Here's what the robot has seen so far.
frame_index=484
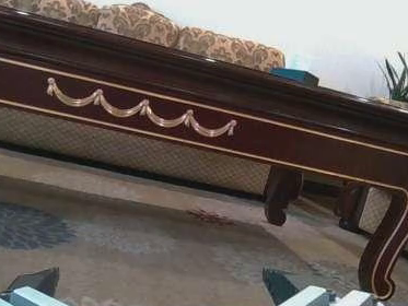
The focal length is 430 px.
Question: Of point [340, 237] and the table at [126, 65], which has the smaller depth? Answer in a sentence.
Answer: Between the table at [126, 65] and point [340, 237], the nearer to the camera turns out to be the table at [126, 65].

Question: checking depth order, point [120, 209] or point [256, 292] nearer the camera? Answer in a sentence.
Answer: Between point [120, 209] and point [256, 292], the lens is nearest to point [256, 292].

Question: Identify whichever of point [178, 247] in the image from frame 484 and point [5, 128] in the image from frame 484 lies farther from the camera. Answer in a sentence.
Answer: For point [178, 247] in the image from frame 484 versus point [5, 128] in the image from frame 484, the deeper object is point [5, 128] in the image from frame 484.

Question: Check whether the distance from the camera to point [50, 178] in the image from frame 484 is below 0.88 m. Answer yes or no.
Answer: No.

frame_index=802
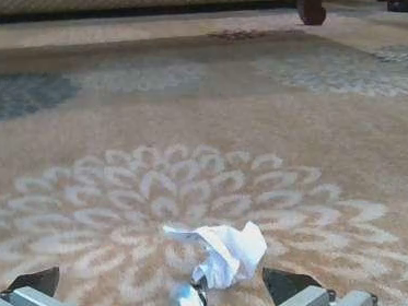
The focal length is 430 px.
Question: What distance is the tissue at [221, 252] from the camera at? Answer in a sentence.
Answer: Measured from the camera, the tissue at [221, 252] is 0.35 m away.

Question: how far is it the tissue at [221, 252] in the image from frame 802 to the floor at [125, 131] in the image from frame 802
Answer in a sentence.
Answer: Measured in 3D, the distance from the tissue at [221, 252] in the image from frame 802 to the floor at [125, 131] in the image from frame 802 is 0.37 m.

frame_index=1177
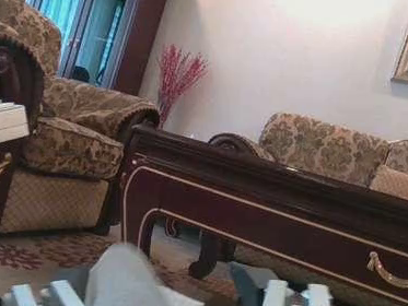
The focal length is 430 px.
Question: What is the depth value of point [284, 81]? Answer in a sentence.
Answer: The camera is separated from point [284, 81] by 3.25 m.

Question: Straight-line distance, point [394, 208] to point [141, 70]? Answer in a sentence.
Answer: In the real scene, point [394, 208] and point [141, 70] are separated by 2.89 m, point to point.

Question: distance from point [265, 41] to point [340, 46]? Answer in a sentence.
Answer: The straight-line distance between point [265, 41] and point [340, 46] is 0.52 m.

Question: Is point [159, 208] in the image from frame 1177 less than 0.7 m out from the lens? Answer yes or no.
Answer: No.

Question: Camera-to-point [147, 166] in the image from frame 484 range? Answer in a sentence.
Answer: The z-distance from the camera to point [147, 166] in the image from frame 484 is 2.23 m.

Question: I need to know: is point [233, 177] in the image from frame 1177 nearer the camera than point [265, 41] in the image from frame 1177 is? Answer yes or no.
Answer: Yes.

